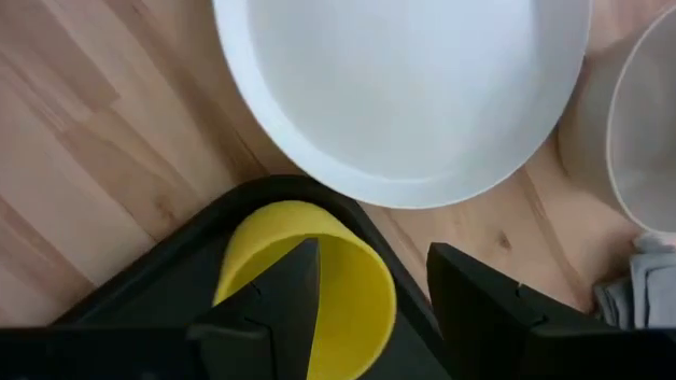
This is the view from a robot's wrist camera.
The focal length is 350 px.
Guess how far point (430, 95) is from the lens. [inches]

11.2

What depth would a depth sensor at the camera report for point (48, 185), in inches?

9.0

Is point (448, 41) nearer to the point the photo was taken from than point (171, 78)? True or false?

false

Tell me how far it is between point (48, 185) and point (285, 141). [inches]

6.2

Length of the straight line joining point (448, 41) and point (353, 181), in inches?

5.4

